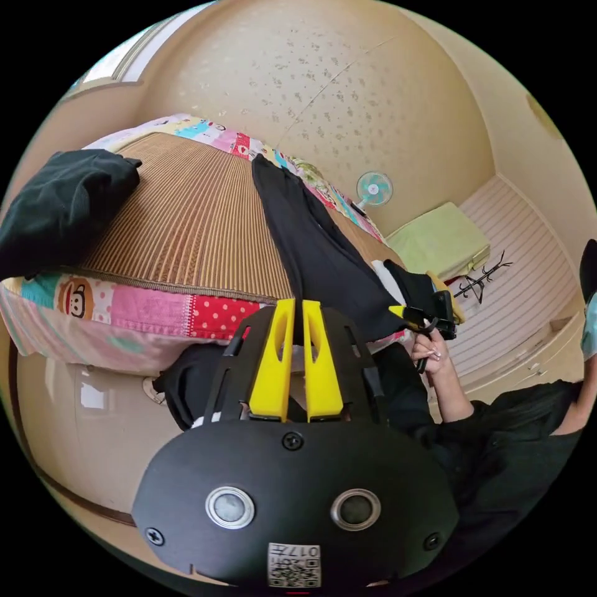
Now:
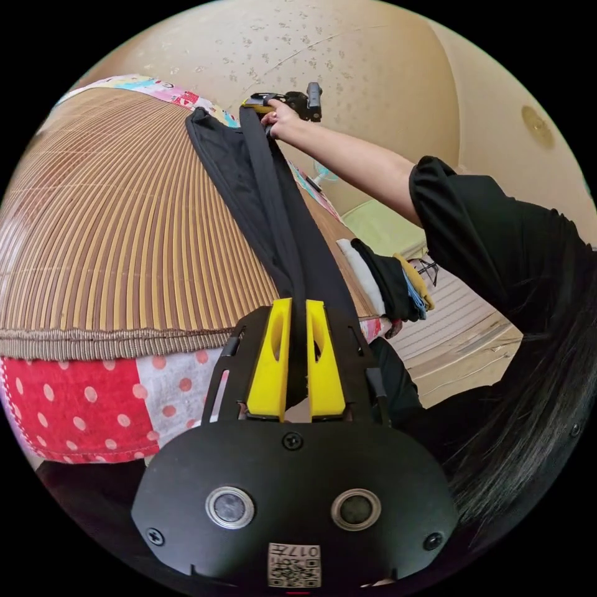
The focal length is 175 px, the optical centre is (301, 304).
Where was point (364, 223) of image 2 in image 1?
[410, 241]
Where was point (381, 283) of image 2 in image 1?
[407, 299]
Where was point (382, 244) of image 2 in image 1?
[427, 261]
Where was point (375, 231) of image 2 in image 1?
[420, 249]
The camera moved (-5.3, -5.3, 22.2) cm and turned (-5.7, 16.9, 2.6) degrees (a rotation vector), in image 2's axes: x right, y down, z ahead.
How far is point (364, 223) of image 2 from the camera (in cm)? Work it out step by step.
Match in image 1: (410, 241)
Lens distortion: too large to triangulate
Estimated depth ~ 241.2 cm
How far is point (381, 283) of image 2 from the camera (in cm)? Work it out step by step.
Match in image 1: (407, 299)
Lens distortion: too large to triangulate
Estimated depth ~ 72.8 cm
